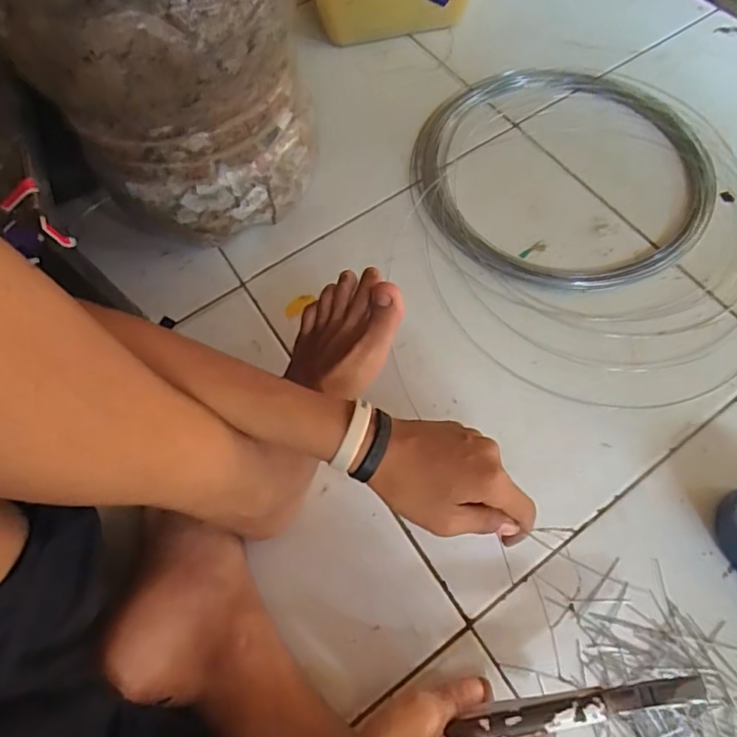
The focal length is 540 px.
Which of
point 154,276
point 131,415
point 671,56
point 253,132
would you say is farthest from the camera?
point 671,56

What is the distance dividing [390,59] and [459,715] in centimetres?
72.2

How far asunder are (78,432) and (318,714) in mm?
294

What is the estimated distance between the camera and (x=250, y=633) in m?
0.439

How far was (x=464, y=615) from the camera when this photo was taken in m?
0.473

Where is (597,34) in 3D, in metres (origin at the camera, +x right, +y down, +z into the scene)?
(0.317, -0.463, 0.685)

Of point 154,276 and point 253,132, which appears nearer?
point 253,132

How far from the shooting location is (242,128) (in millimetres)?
457

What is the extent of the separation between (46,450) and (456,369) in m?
0.379

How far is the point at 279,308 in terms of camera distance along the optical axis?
0.596 metres

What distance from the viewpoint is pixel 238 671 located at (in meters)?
0.425

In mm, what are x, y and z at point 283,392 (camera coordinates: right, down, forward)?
(-58, 13, 384)

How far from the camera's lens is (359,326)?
0.441 metres

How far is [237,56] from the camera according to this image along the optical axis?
1.292 feet

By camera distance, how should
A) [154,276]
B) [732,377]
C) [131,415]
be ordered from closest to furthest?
[131,415]
[732,377]
[154,276]

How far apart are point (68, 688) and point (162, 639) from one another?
66mm

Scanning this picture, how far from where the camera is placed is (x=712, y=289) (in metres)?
0.549

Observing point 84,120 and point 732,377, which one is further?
point 732,377

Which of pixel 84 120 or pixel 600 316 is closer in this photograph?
pixel 84 120

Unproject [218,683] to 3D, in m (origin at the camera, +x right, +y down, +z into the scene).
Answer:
(-0.105, 0.218, 0.417)

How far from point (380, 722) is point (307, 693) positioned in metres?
0.103

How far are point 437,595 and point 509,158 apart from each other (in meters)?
0.482

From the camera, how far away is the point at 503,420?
20.71 inches
